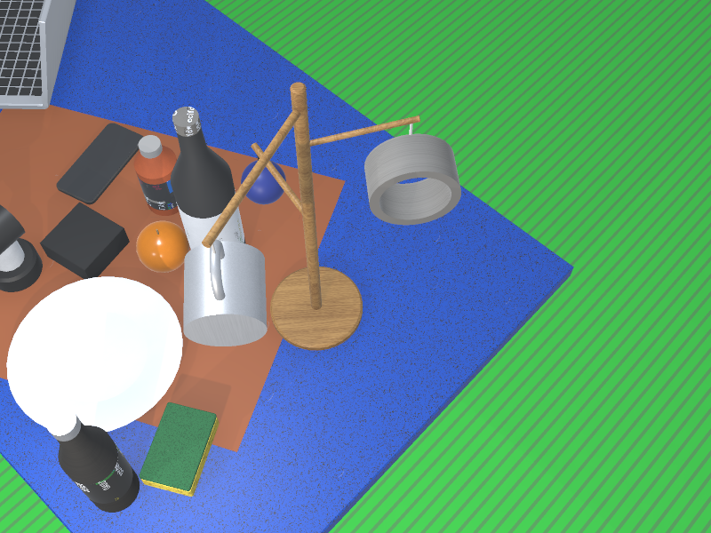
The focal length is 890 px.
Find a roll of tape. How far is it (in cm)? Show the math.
Pixel: (411, 164)
Edges: (367, 186), (456, 171)
Size in pixels = sqrt((456 - 367)^2 + (186 - 171)^2) = 90 px
Real size: about 9.3 cm
Depth = focal length * real size / size in pixels = 890 * 9.3 / 90 = 92.0 cm
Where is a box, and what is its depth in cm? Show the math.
Pixel: (84, 242)
Edges: (63, 266), (107, 218)
Size in pixels = sqrt((107 - 63)^2 + (266 - 218)^2) = 65 px
Real size: about 8.9 cm
Depth = focal length * real size / size in pixels = 890 * 8.9 / 65 = 121.9 cm
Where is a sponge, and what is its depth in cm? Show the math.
Pixel: (179, 449)
Edges: (165, 488), (193, 409)
Size in pixels = sqrt((193 - 165)^2 + (488 - 409)^2) = 84 px
Real size: about 10.2 cm
Depth = focal length * real size / size in pixels = 890 * 10.2 / 84 = 108.1 cm
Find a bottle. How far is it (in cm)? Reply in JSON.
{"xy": [156, 175], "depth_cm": 121.8}
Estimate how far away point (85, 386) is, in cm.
115.8
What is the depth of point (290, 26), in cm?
257.7
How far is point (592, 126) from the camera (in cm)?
238.6
